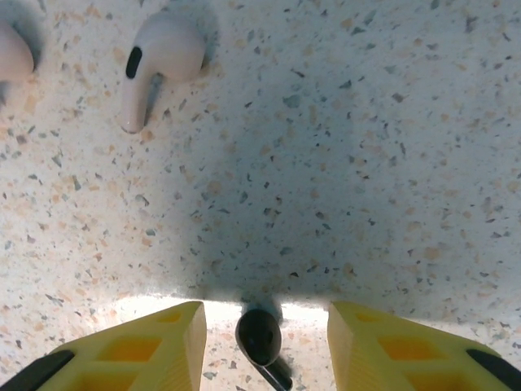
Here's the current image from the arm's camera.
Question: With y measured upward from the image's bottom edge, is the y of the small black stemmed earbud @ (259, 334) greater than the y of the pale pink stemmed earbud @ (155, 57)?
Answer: no

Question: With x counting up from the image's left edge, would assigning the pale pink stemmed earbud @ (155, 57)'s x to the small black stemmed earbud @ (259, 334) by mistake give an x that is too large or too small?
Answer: too small

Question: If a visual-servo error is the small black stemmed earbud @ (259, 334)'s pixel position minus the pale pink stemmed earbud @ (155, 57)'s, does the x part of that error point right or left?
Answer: right

